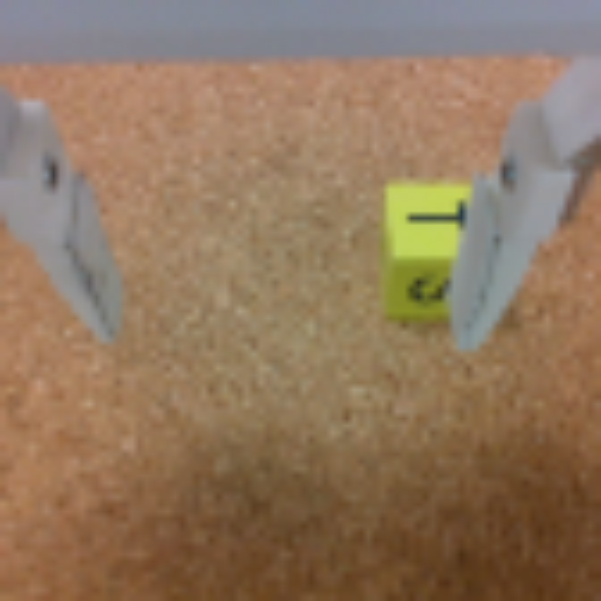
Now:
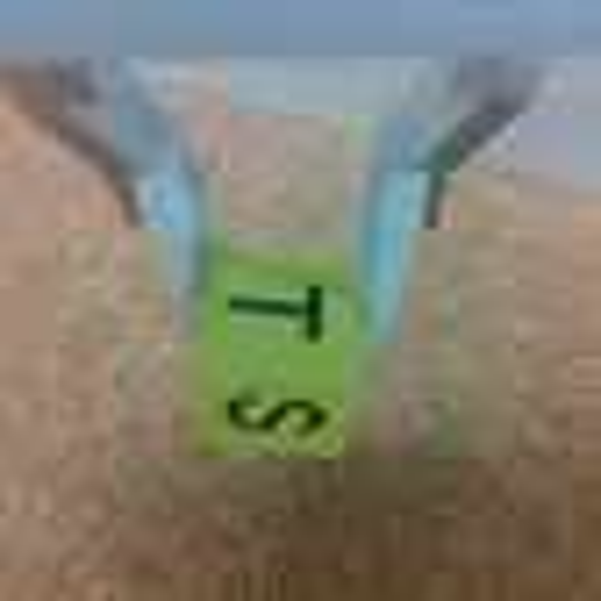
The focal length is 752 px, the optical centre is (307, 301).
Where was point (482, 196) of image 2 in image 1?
out of view
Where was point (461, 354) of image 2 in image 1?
out of view
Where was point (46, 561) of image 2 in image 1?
[313, 362]
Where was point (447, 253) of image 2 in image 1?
out of view
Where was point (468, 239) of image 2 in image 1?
out of view
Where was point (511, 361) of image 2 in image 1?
out of view
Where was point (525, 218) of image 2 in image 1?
out of view
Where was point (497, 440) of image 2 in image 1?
out of view
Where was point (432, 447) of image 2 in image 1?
out of view
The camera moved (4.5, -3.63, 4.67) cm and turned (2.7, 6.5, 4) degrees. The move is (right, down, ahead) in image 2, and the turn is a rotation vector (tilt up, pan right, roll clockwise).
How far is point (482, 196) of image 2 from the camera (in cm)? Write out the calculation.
Same point in image 1: out of view, so can't triangulate
Depth by eye ≈ 29.9 cm
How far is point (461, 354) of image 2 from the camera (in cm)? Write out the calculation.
Same point in image 1: out of view, so can't triangulate
Depth by eye ≈ 25.3 cm
